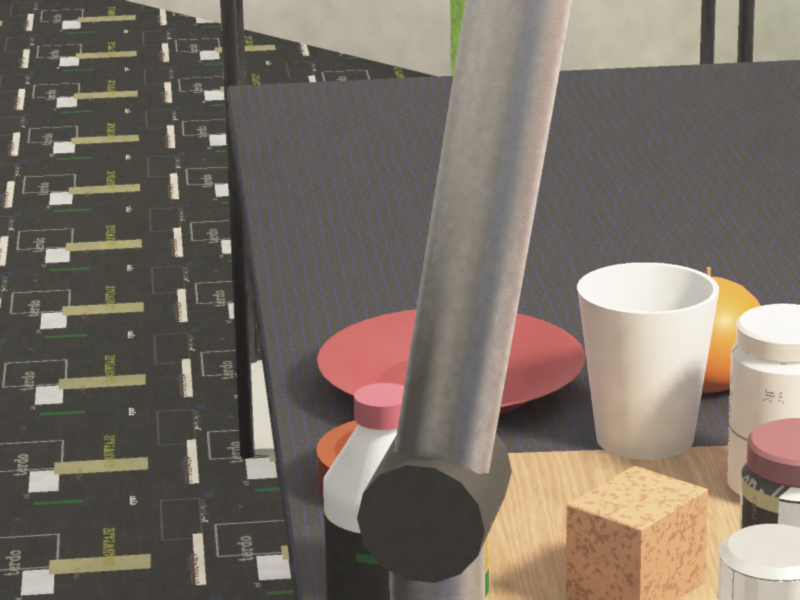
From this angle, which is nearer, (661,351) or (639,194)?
(661,351)

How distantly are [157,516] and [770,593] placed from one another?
186.8cm

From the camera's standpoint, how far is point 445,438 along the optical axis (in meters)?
1.167

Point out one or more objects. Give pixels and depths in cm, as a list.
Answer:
- box (636, 539): 138.3 cm

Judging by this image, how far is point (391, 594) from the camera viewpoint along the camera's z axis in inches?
47.88

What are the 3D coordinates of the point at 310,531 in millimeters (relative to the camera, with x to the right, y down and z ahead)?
(-53, 137, 1514)

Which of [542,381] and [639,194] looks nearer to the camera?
[542,381]

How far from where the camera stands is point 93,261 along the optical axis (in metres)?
3.775

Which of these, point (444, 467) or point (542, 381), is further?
point (542, 381)

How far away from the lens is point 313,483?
1575 mm

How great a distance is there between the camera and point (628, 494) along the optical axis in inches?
55.83

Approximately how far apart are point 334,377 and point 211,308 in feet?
6.329

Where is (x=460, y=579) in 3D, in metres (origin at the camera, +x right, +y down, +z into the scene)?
(0.028, 0.131, 1.198)

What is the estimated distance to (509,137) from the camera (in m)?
1.109

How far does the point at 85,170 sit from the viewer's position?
13.683 ft

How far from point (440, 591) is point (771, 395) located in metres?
0.369

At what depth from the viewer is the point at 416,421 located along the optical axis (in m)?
1.171

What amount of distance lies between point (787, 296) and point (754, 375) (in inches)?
14.30
